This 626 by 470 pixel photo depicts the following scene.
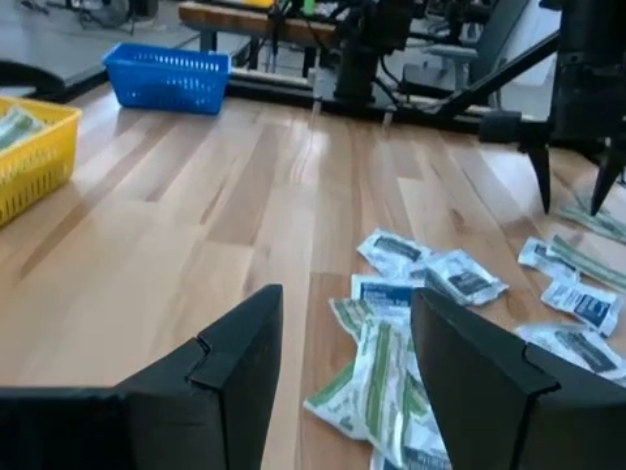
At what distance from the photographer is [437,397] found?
90mm

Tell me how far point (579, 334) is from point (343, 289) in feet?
0.545

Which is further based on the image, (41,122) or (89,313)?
(41,122)

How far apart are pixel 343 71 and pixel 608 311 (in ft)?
1.529

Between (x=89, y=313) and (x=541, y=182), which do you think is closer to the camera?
(x=89, y=313)

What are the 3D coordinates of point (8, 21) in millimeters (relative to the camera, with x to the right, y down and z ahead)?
(-2727, -1909, 3789)

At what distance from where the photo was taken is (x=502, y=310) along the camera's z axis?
302 mm

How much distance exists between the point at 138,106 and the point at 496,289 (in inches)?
18.98

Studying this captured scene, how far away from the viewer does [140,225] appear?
33.3cm

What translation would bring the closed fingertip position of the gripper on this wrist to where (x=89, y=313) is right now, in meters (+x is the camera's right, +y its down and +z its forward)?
(-0.143, 0.026, 0.139)

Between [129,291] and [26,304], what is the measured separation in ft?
0.186

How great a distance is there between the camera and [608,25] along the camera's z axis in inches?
14.27

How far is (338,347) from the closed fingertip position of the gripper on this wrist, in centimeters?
15.0

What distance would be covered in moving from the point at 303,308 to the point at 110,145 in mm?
309

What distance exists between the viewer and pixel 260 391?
7.6cm

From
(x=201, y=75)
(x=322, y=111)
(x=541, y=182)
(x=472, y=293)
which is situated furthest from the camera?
(x=322, y=111)

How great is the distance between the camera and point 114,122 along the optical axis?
0.511m

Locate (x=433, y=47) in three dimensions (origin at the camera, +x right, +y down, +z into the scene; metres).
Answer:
(0.446, -0.692, 1.565)

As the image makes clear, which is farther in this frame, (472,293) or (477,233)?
(477,233)

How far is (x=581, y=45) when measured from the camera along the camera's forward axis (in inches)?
14.79

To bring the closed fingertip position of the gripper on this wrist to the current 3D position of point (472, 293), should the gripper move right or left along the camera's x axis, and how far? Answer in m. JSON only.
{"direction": "right", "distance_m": 0.108}

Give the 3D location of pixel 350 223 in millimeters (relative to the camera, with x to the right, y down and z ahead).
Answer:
(33, -10, 378)

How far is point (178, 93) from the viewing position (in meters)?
0.547

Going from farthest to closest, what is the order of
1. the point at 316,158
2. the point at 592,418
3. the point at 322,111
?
1. the point at 322,111
2. the point at 316,158
3. the point at 592,418

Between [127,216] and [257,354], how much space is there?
305mm

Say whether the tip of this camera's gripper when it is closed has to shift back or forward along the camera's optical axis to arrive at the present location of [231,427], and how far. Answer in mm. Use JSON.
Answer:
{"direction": "back", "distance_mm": 50}

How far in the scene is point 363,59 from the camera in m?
0.613
